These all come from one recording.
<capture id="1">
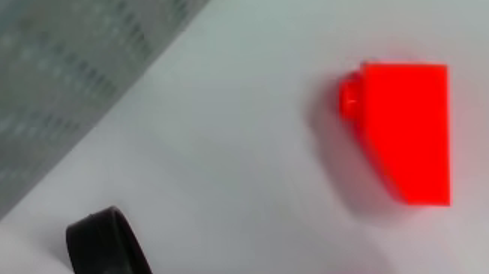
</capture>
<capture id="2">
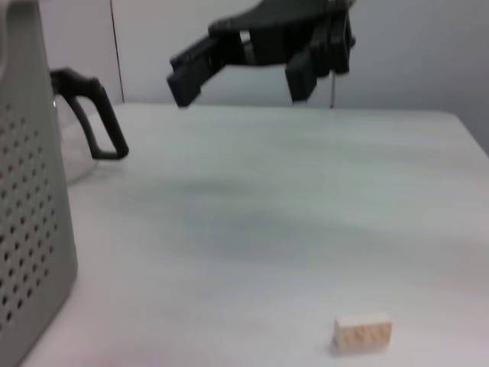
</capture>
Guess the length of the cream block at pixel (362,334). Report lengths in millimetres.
About 32 mm, I think.
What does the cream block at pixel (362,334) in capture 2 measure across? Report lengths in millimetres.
I'd estimate 18 mm.
